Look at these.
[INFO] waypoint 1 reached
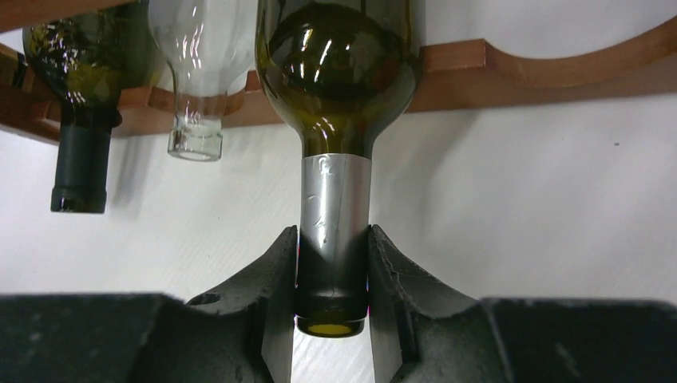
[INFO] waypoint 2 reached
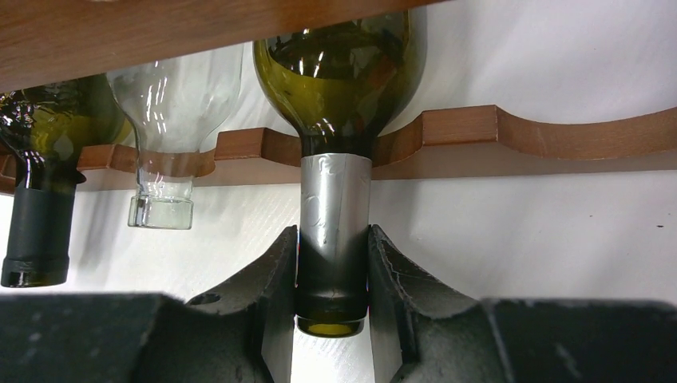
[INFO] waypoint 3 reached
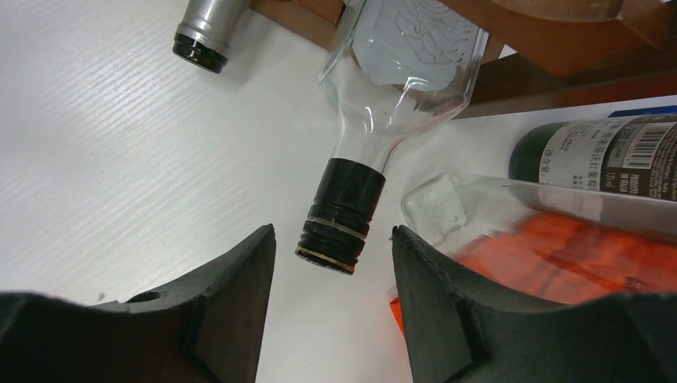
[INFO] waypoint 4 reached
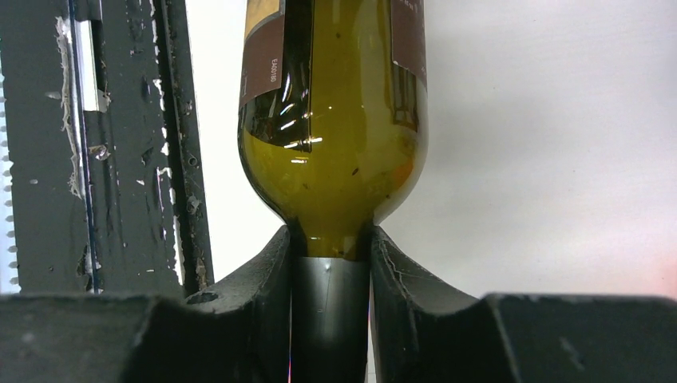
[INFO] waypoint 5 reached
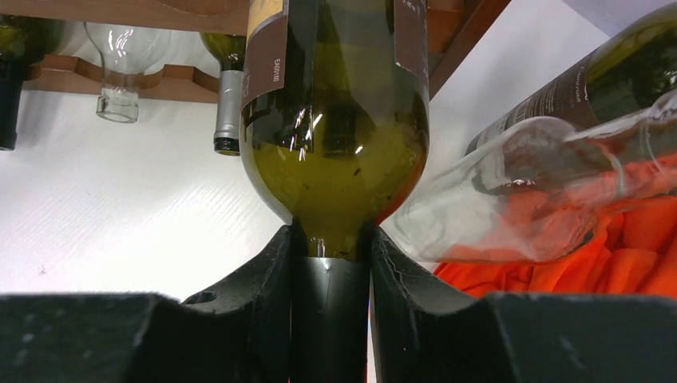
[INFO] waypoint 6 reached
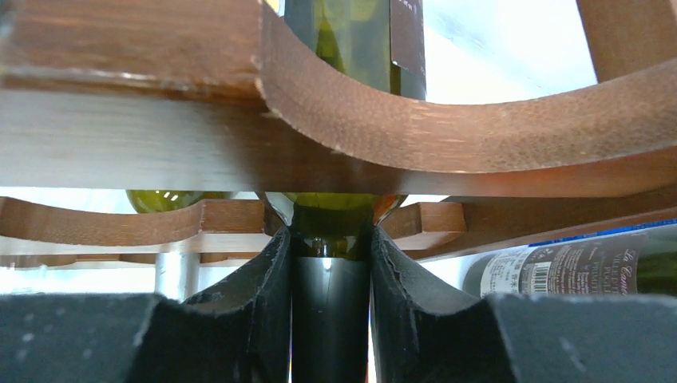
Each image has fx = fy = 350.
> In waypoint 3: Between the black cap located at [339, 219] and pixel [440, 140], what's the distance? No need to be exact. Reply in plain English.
My estimate is 15 cm.
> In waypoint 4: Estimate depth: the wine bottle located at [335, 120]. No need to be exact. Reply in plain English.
The depth is 11 cm.
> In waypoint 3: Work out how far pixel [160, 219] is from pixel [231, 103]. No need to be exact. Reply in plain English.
It's about 9 cm.
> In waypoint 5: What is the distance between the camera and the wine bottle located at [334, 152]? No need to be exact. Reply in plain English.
Maybe 11 cm.
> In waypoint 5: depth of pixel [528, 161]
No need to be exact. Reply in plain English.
Maybe 14 cm.
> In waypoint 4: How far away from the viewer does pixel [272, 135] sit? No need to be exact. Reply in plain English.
11 cm.
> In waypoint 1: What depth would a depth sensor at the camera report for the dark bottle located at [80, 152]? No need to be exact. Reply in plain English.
Depth: 22 cm.
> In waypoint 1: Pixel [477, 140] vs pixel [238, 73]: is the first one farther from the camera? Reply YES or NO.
NO
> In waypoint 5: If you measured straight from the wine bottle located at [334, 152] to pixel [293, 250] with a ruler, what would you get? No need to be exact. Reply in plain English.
Roughly 4 cm in a straight line.
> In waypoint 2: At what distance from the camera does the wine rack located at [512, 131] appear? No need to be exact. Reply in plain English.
Depth: 13 cm.
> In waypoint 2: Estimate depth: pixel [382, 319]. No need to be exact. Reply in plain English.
8 cm from the camera.
